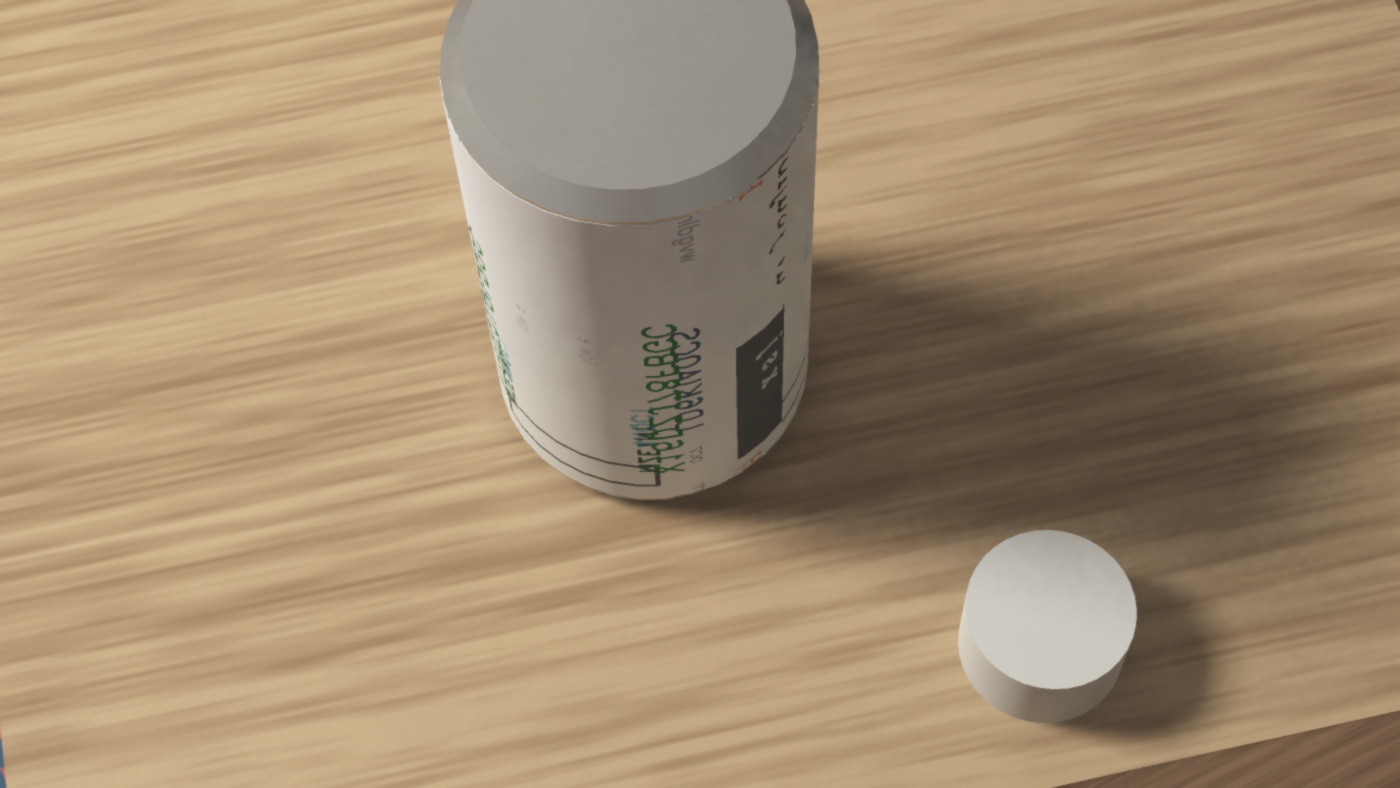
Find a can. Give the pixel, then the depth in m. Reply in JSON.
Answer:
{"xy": [640, 226], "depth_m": 0.423}

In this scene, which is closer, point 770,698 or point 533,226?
point 533,226

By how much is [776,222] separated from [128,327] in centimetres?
17.4

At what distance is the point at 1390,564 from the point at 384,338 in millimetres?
218

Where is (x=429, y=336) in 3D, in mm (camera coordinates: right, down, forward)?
(-59, -13, 547)

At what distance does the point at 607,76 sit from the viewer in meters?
0.430

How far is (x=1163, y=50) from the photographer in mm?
576

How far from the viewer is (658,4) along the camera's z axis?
1.432 ft

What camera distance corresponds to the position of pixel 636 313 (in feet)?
1.478

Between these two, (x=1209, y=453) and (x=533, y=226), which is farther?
(x=1209, y=453)

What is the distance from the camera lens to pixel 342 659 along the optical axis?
514 millimetres

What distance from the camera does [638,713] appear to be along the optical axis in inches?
19.97

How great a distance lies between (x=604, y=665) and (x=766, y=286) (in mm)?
96

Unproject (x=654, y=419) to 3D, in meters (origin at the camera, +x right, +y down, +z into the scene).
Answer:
(-0.009, 0.005, 0.489)

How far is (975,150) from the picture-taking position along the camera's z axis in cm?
56.5

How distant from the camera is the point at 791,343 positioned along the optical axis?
49.8 centimetres

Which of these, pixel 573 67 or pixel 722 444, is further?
pixel 722 444

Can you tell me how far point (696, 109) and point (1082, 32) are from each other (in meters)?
0.179
